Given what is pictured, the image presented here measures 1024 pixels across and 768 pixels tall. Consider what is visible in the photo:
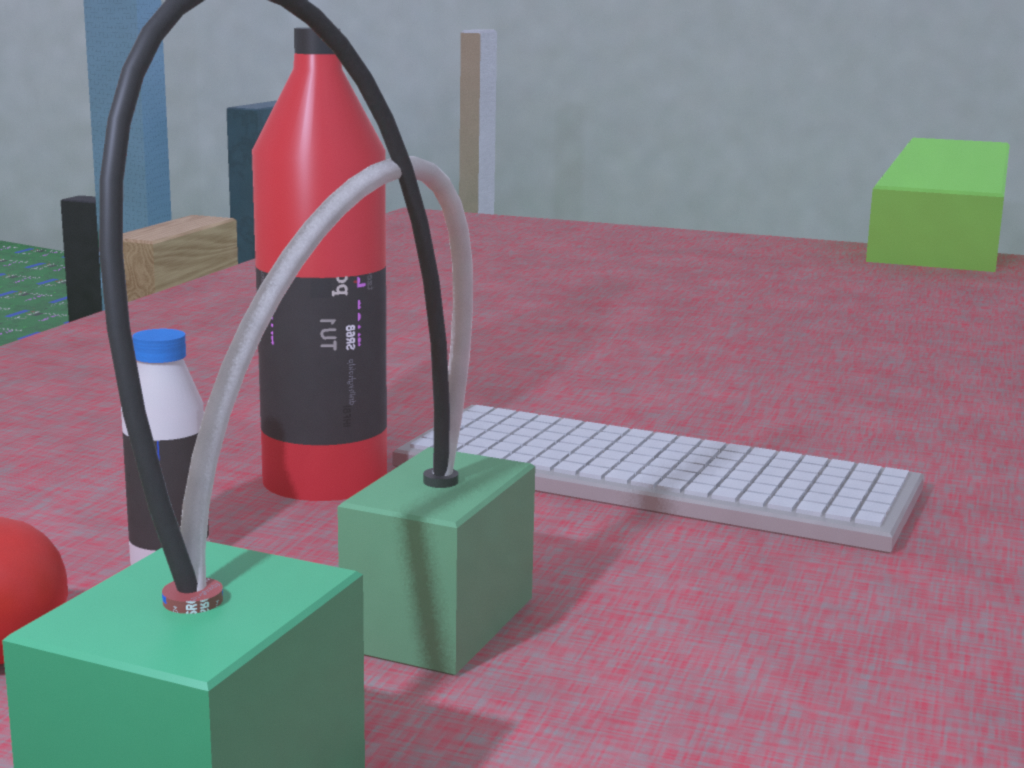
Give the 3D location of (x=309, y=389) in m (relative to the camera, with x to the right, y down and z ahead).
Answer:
(-0.135, 0.004, 0.932)

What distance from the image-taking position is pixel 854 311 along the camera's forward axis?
154.9cm

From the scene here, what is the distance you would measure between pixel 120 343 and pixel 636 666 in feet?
1.111

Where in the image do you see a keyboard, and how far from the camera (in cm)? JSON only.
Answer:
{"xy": [695, 477], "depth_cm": 97.4}

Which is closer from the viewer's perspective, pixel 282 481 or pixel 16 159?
pixel 282 481

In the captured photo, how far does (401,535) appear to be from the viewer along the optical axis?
707mm

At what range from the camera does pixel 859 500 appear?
928 millimetres

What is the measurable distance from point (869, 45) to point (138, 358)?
10.261 ft

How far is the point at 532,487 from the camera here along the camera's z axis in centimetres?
78.4

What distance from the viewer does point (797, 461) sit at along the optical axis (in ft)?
3.297

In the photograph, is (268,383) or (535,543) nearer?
(535,543)

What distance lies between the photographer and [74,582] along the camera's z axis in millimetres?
819

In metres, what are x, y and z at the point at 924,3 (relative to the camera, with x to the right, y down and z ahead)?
(1.031, -0.951, 3.498)

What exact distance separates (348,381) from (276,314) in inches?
2.56

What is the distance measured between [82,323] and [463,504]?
827 millimetres

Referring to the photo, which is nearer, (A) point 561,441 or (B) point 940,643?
(B) point 940,643

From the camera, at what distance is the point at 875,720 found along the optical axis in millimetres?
683

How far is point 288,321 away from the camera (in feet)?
3.027
